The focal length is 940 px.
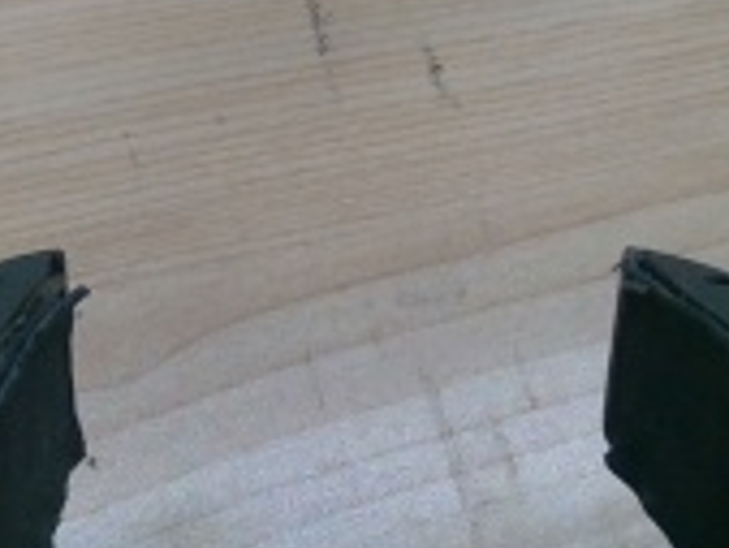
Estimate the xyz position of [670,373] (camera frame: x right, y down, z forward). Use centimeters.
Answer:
(2.9, 0.9, 9.4)

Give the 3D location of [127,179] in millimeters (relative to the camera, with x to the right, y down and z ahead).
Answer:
(-47, -19, 179)

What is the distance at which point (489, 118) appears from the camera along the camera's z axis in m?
0.19

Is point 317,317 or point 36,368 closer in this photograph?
point 36,368

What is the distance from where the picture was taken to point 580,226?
181 millimetres

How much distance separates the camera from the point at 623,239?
0.592ft

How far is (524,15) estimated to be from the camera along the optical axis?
203 millimetres

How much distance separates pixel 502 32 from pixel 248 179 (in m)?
0.06

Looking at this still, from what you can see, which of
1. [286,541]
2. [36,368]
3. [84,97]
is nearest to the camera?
[36,368]

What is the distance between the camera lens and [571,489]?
15.9 centimetres

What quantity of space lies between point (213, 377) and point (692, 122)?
4.21 inches

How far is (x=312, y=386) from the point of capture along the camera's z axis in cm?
16.4

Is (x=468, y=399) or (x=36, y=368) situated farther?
(x=468, y=399)

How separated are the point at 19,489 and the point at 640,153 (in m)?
0.14

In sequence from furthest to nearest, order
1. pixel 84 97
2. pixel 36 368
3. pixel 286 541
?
pixel 84 97
pixel 286 541
pixel 36 368

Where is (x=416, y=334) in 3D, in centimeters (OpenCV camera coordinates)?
(0.9, 1.1, 16.9)

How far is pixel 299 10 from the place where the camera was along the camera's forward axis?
20.0 centimetres

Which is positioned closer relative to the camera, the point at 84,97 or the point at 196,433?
the point at 196,433

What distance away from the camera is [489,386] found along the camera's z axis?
0.544 ft

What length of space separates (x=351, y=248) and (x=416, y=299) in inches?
0.61

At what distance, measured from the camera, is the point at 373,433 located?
16.1cm

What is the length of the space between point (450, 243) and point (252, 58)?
0.189 ft

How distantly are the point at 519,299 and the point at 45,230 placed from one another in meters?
0.09
